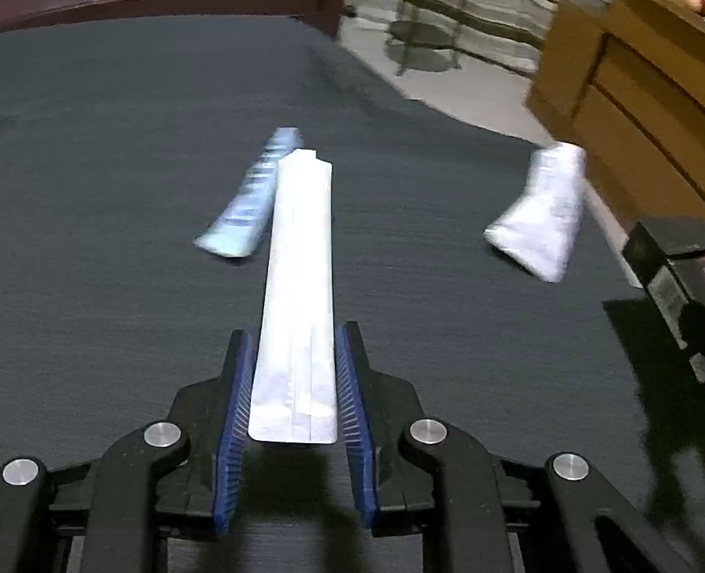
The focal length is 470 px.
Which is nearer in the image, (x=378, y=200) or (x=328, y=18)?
(x=378, y=200)

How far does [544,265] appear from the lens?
231mm

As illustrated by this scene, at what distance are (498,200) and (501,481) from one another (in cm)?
22.2

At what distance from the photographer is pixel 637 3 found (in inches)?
37.13

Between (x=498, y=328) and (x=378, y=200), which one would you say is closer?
(x=498, y=328)

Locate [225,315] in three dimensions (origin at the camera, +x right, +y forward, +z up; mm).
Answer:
(-52, 189, -12)

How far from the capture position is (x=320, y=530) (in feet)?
0.460

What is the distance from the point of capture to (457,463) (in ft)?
0.246

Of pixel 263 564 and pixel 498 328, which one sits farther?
pixel 498 328

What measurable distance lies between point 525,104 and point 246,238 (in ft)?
5.713

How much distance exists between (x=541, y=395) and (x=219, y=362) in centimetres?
13.3

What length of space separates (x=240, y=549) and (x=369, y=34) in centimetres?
213.1

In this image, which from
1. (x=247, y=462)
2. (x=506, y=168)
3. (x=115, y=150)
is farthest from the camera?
(x=506, y=168)

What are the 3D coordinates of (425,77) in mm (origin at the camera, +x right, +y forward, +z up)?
(296, 1679, 789)

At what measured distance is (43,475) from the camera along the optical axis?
0.062m

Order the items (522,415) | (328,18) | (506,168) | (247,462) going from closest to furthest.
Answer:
1. (247,462)
2. (522,415)
3. (506,168)
4. (328,18)

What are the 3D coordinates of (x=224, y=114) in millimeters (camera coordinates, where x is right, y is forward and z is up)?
(-83, 288, 113)

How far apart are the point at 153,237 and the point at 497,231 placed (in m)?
0.172

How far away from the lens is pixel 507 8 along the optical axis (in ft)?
5.459

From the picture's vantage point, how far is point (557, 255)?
0.764 feet

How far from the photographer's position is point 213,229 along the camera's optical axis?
0.217 meters

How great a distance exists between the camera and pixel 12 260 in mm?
181

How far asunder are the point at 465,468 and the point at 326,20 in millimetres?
1751
